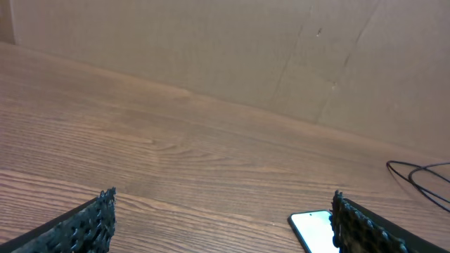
Figure out whether the bright phone @ (310, 223) lies left or right of the hand. Format: JSON -> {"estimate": "right"}
how far up or down should you move the gripper, in its own frame, to line up on the bright phone @ (310, 223)? In centimeters, please. Format: JSON Positive means up. -> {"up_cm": -19.0}
if the hand moves 10 centimetres straight ahead, does it still fall short of the bright phone @ (310, 223)
Format: JSON -> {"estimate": true}
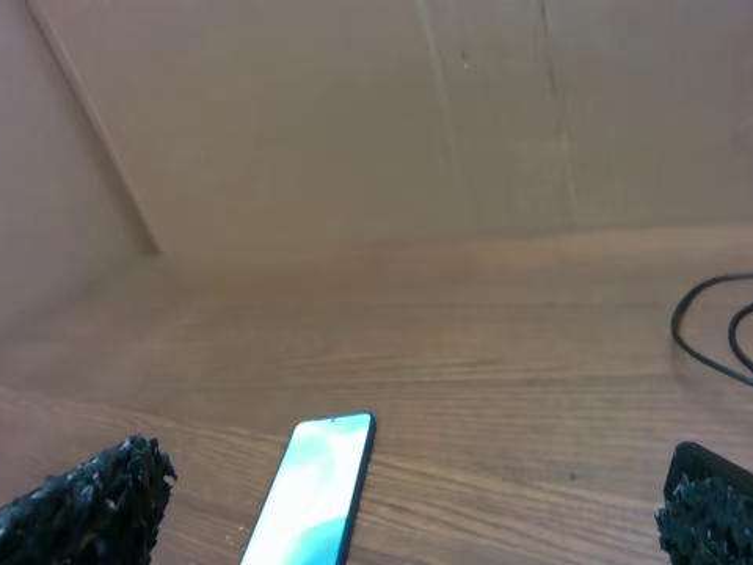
Figure out whether the phone @ (303, 528) lies left or right of the hand. Format: JSON -> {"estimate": "left"}
how far up or down should you move the gripper, in its own frame, to line up on the phone @ (303, 528)? In centimeters, please. Format: JSON Count up as positive. -> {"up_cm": -23.1}
if the hand moves 13 centimetres straight ahead, does it still fall short of the phone @ (303, 528)
Format: JSON -> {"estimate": true}
